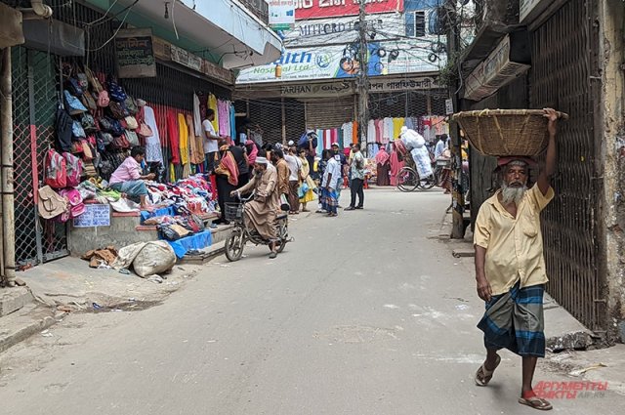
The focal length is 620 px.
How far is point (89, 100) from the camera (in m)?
10.457
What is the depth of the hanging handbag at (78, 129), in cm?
993.8
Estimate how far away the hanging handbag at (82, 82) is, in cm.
1029.7
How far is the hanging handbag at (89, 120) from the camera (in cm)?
1025.0
